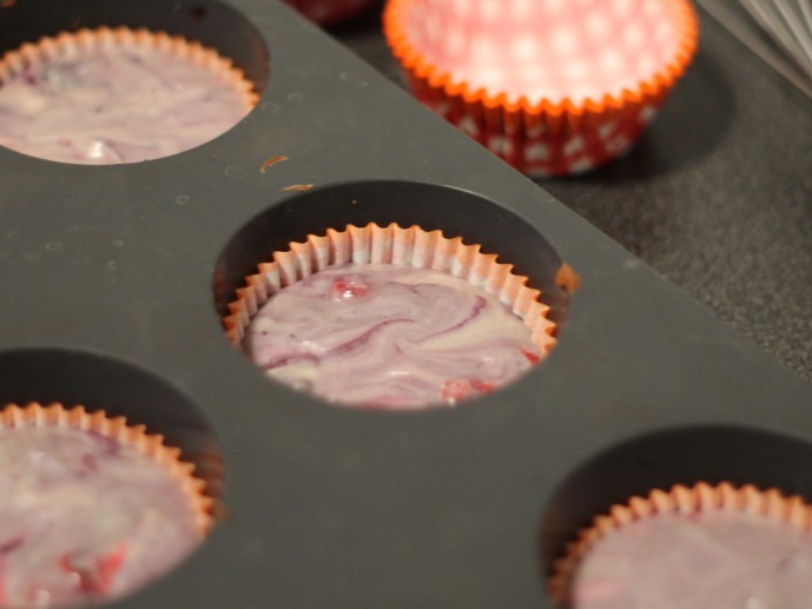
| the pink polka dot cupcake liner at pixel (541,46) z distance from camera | 543 mm |
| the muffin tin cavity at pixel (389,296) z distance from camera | 420 mm |
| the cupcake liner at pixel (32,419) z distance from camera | 390 mm |
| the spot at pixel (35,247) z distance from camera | 397 mm |
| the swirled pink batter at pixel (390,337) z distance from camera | 410 mm |
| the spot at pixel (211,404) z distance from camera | 371 mm |
